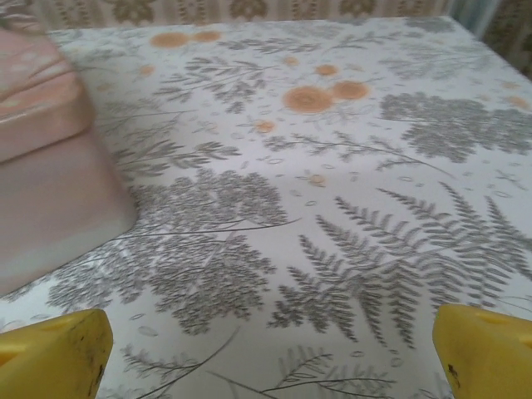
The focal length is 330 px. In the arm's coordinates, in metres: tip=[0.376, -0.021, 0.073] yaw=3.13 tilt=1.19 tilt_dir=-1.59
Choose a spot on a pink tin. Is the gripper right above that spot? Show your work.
Pink tin: pixel (65, 201)
Where the gripper would land: (271, 378)
Error right in the image ≈ -0.093 m
Error up in the image ≈ 0.063 m
Image right, in the arm's axes = (cos(yaw), sin(yaw)) = (cos(3.13), sin(3.13)) = (-1.000, 0.012)
Image up, in the arm's axes = (-sin(yaw), cos(yaw)) = (-0.012, -1.000)
Move = error right × image right + error up × image up = -0.093 × (-1.000, 0.012) + 0.063 × (-0.012, -1.000) = (0.092, -0.064) m
New position = tip + move = (0.376, -0.021) + (0.092, -0.064) = (0.468, -0.085) m
Distance to move = √(0.092² + (-0.064)²) = 0.112 m
Lined up (within 0.02 m)? 0.112 ≥ 0.02, so no
